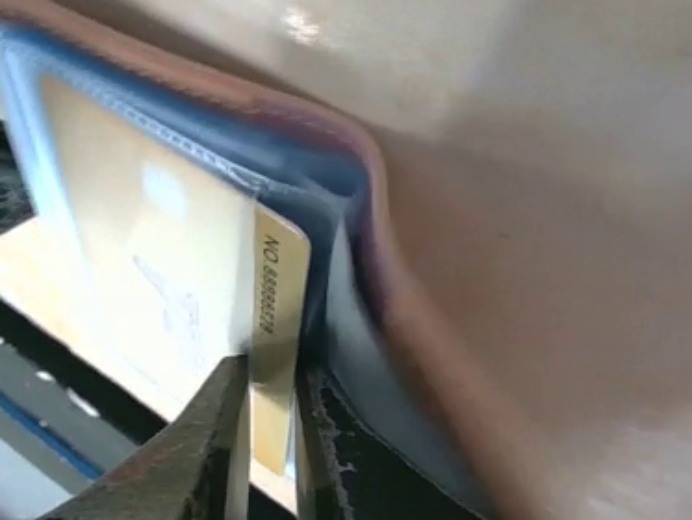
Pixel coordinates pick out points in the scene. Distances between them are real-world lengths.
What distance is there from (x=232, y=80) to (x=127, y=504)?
0.061 m

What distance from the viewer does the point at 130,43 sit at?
0.392 ft

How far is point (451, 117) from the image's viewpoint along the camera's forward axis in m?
0.101

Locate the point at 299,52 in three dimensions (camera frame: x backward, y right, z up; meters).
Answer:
(-0.108, -0.006, 0.028)

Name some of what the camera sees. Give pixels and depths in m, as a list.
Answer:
- card holder (436,346): 0.128 m

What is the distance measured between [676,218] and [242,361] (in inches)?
2.93

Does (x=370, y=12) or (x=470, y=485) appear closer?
(x=370, y=12)

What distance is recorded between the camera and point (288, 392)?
0.461ft

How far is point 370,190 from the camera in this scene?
110mm

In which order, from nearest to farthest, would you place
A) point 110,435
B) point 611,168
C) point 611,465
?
point 611,168 → point 611,465 → point 110,435

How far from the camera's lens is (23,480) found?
0.425 meters

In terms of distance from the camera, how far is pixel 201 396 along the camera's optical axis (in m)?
0.119

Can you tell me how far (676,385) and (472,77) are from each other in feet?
0.166

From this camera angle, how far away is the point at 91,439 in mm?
307

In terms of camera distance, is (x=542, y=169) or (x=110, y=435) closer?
(x=542, y=169)

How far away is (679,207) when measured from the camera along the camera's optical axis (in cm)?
9.2

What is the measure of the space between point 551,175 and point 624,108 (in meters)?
0.014

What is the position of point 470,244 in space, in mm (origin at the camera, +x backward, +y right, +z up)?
(-114, 17, 2)
